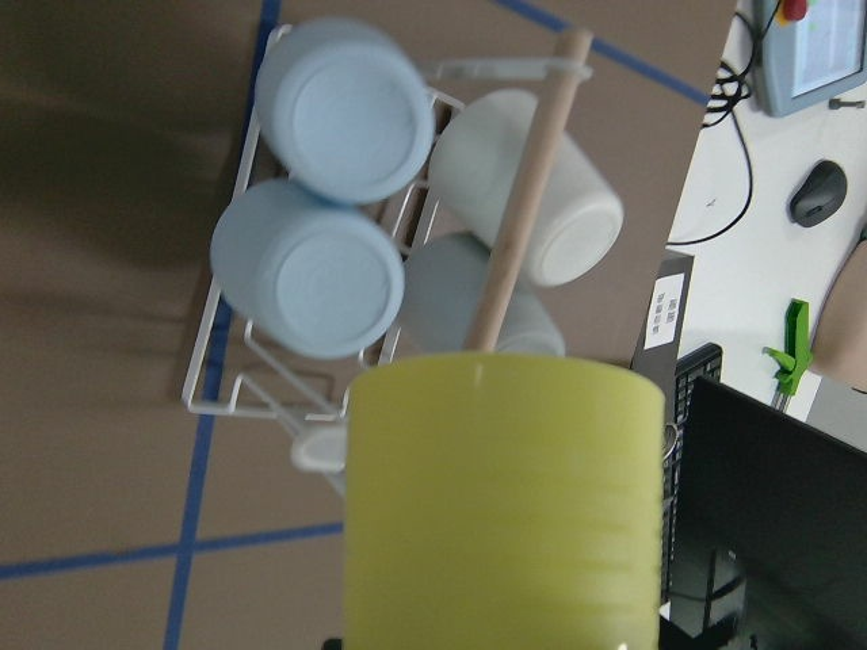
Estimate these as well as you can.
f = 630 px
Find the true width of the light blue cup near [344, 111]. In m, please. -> ~0.069m
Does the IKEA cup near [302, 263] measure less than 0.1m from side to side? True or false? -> True
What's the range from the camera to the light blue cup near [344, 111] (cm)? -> ~21.9cm
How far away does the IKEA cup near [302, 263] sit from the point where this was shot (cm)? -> ~22.5cm
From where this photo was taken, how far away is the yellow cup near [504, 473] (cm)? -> ~10.7cm
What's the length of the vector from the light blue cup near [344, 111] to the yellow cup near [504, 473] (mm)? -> ~156mm
